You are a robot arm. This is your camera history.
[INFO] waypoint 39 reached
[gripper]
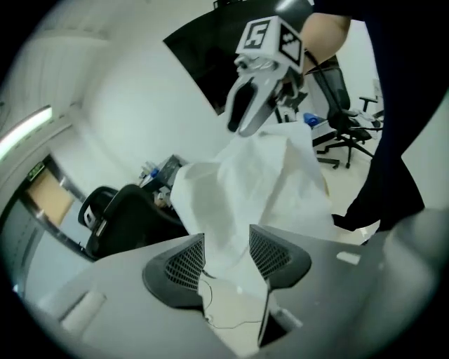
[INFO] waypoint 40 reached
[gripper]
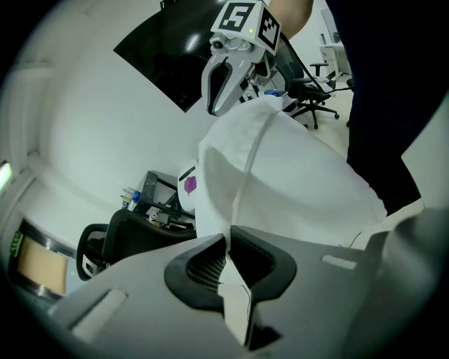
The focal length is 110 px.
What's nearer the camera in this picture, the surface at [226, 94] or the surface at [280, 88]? The surface at [226, 94]
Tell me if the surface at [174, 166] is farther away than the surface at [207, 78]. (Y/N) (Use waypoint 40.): Y
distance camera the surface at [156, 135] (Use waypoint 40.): 1.011 m
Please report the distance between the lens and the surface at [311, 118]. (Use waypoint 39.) 0.660 m
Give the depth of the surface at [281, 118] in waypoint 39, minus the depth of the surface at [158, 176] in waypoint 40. -0.489 m
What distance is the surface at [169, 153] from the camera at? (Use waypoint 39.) 1.403 m
